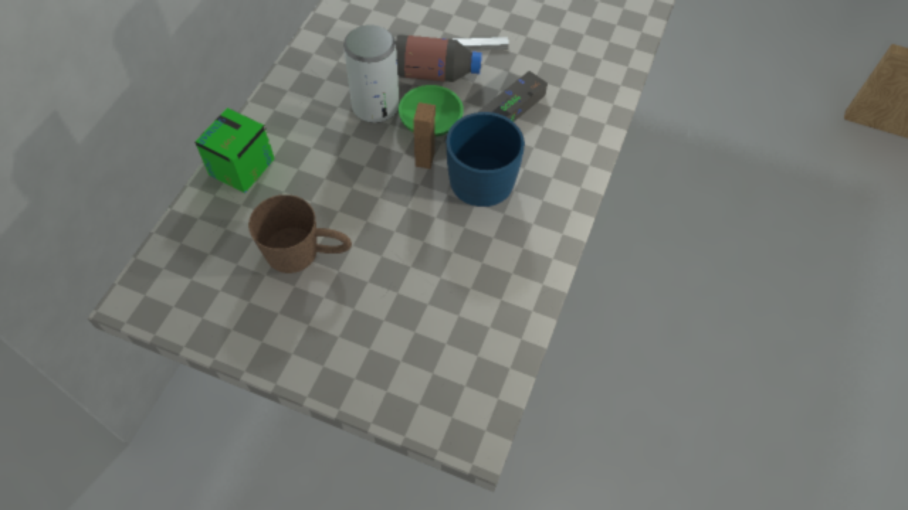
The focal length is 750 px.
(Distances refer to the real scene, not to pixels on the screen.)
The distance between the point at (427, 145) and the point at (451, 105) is 116 mm.
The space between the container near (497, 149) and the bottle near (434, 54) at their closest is 116 mm.
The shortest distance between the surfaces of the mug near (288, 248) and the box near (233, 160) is 71 mm.
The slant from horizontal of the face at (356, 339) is 0 deg.
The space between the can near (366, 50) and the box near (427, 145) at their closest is 66 mm.
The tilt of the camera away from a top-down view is 31 deg.
